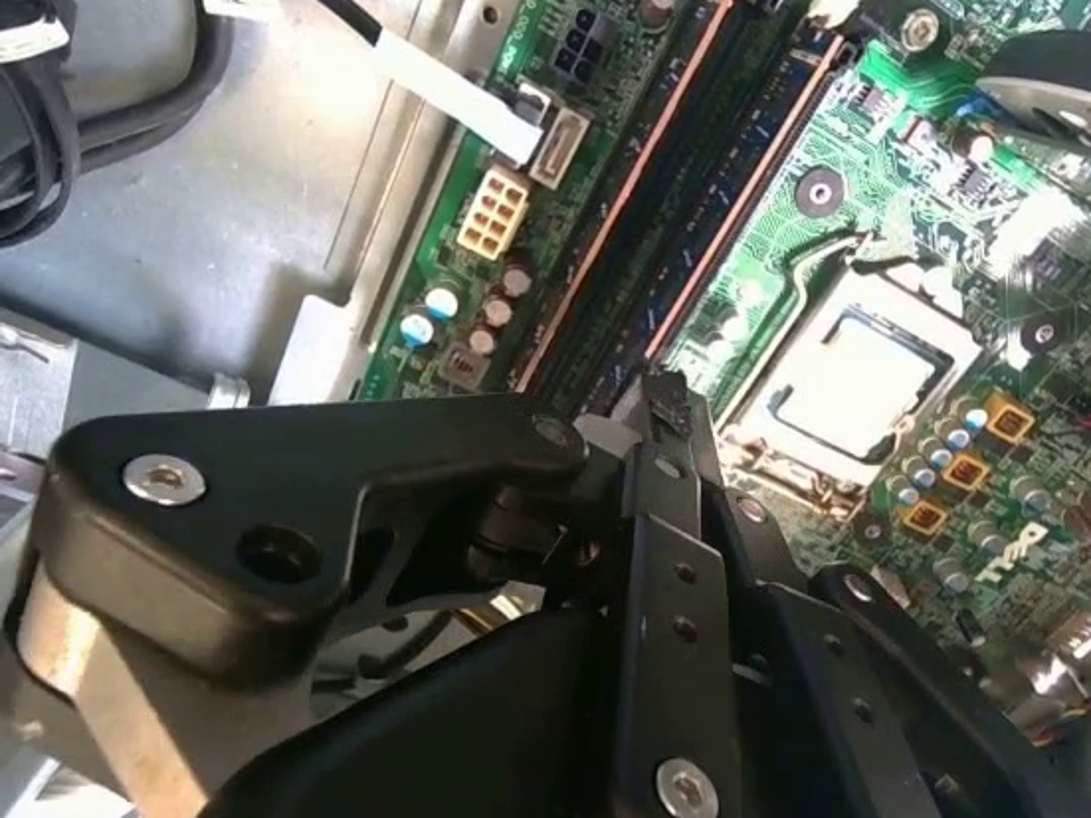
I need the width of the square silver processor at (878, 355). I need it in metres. Approximately 0.056 metres.
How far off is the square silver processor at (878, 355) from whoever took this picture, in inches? Approximately 8.2 inches.
